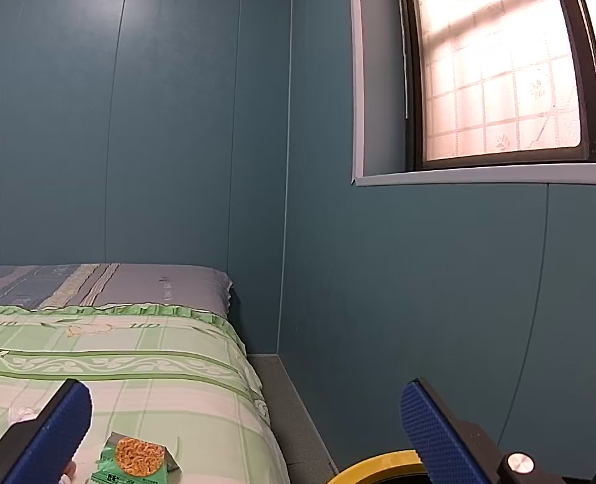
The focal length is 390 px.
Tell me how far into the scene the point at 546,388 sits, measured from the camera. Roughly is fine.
It's roughly 15 in from the lens.

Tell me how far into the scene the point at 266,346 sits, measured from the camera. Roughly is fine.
It's roughly 75 in from the lens.

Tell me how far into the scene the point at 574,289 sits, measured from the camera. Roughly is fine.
It's roughly 15 in from the lens.

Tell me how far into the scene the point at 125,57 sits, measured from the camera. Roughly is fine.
It's roughly 62 in from the lens.

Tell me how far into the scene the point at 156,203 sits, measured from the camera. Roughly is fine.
It's roughly 67 in from the lens.

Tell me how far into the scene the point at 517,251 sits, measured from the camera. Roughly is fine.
It's roughly 19 in from the lens.

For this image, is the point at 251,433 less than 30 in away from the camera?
yes

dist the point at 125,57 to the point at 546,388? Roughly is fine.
77 in or so.

